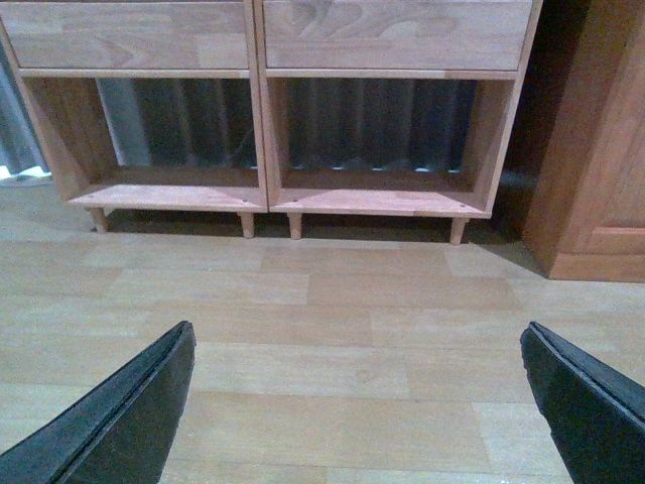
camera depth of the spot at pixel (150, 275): 40.5 inches.
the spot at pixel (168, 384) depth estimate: 3.3 inches.
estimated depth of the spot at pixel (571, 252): 38.1 inches.
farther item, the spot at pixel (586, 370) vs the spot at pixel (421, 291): The spot at pixel (421, 291).
